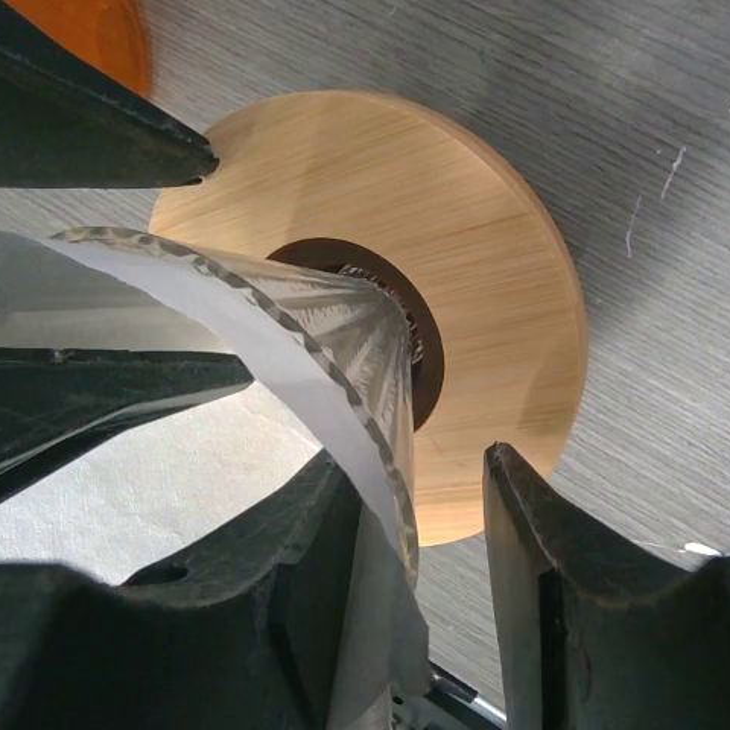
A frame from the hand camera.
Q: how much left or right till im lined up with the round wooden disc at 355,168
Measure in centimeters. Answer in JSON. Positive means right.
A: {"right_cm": -1.4}
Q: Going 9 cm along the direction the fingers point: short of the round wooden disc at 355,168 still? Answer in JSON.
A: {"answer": false}
